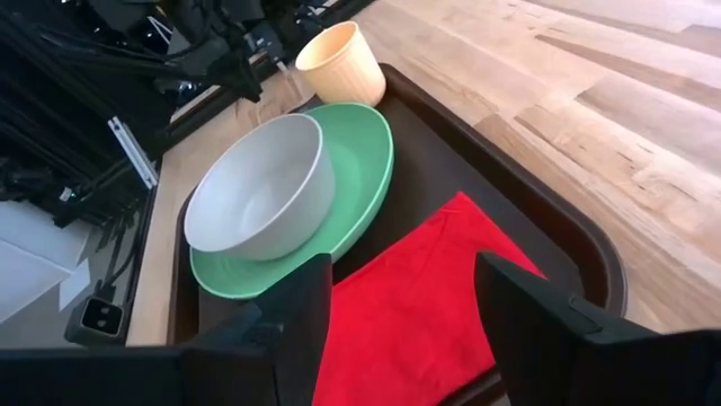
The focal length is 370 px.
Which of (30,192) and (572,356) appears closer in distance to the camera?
(572,356)

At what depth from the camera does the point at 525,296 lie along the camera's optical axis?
0.074 m

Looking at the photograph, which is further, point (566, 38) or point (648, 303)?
point (566, 38)

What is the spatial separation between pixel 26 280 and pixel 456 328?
3547mm

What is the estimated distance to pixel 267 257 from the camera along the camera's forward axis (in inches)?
13.54

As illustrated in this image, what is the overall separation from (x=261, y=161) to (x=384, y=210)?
0.169 m

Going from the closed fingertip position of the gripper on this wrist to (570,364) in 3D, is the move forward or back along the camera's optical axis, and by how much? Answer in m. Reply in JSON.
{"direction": "back", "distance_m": 0.048}

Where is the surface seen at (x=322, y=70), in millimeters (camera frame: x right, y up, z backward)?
(-49, 149, -406)

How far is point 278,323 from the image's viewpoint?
0.210ft

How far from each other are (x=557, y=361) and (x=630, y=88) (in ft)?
1.063

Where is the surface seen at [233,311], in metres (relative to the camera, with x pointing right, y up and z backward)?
(-0.135, -0.109, -0.368)

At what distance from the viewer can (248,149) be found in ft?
1.385

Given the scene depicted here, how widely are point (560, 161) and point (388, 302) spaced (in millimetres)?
177

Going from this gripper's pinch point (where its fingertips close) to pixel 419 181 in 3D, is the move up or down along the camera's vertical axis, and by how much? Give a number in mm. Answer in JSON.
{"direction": "up", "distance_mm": 40}

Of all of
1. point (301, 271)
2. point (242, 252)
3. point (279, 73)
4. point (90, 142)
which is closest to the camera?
point (301, 271)

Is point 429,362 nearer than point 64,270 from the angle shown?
Yes

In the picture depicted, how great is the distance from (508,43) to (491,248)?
10.97 inches

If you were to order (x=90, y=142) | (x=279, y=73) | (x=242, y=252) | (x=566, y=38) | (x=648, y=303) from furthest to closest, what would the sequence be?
(x=90, y=142)
(x=279, y=73)
(x=566, y=38)
(x=242, y=252)
(x=648, y=303)

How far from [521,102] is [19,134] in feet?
9.948

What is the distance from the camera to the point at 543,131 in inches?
12.51

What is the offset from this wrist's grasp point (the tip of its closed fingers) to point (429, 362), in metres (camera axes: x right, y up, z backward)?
(0.030, -0.084, -0.126)

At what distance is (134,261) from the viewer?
0.534 m

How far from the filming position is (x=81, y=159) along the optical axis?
2533 millimetres

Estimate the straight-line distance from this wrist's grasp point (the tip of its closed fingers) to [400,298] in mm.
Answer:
172

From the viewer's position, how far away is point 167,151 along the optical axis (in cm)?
75.5

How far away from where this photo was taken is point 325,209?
35.2cm

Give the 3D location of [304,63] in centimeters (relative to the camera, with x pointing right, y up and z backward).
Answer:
(-7.6, 17.1, -44.5)
